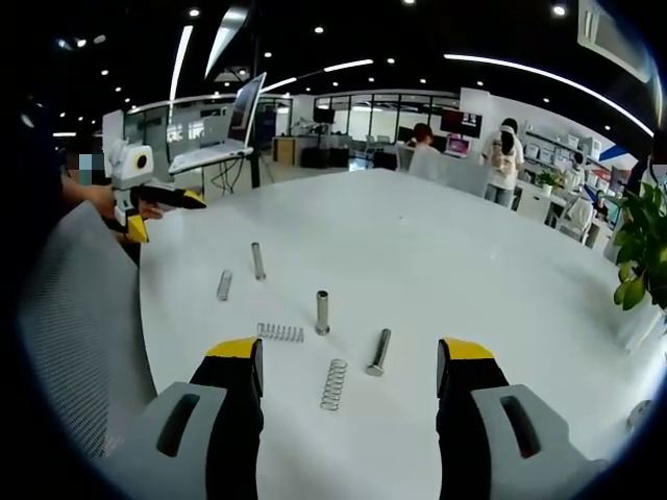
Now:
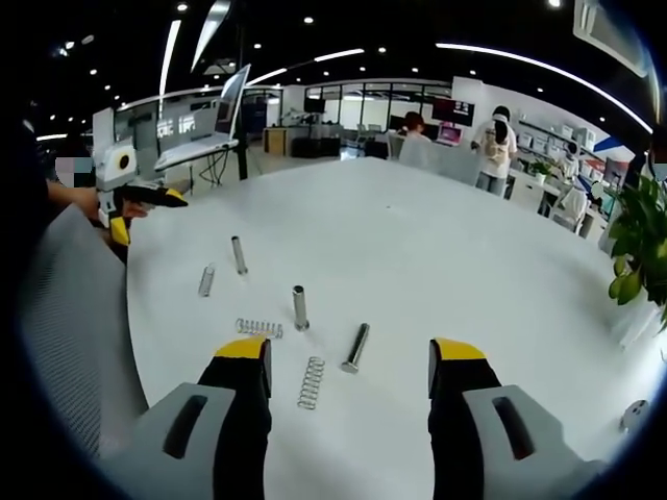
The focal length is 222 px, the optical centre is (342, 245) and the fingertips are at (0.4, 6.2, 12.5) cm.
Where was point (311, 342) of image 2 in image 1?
[332, 345]
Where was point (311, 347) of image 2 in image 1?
[332, 350]
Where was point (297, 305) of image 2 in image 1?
[320, 310]
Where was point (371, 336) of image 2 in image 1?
[391, 340]
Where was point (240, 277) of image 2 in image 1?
[258, 282]
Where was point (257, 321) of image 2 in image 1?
[278, 325]
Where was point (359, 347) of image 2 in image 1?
[382, 351]
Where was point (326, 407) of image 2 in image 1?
[348, 409]
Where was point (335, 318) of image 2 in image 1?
[356, 322]
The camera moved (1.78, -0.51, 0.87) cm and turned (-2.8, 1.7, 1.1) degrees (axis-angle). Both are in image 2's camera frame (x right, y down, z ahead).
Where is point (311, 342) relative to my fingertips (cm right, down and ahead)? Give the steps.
Same point in image 1: (332, 345)
Lens distortion: too large to triangulate
Estimated depth ≈ 21.7 cm
Right of the camera ≈ -3.3 cm
Down from the camera ≈ 10.2 cm
Offset = (right, down, depth) - fingertips = (-3.3, 10.2, 21.7) - (0.4, 6.2, 12.5) = (-3.7, 4.0, 9.2) cm
Is that point where the fingertips would close? no
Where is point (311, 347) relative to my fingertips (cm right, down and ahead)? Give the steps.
Same point in image 1: (332, 350)
Lens distortion: too large to triangulate
Estimated depth ≈ 21.2 cm
Right of the camera ≈ -3.3 cm
Down from the camera ≈ 10.6 cm
Offset = (right, down, depth) - fingertips = (-3.3, 10.6, 21.2) - (0.4, 6.2, 12.5) = (-3.7, 4.4, 8.7) cm
Is that point where the fingertips would close? no
